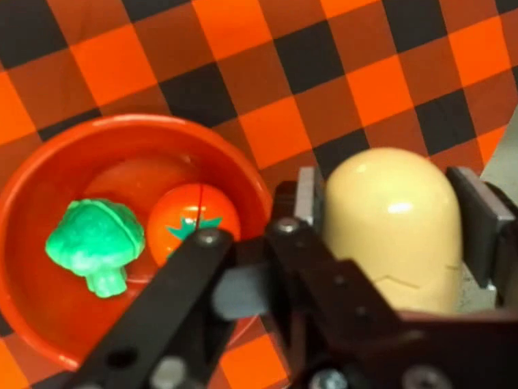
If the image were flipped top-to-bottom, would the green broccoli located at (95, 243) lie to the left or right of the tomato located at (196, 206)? left
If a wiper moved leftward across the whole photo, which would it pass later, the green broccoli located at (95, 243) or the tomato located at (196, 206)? the green broccoli
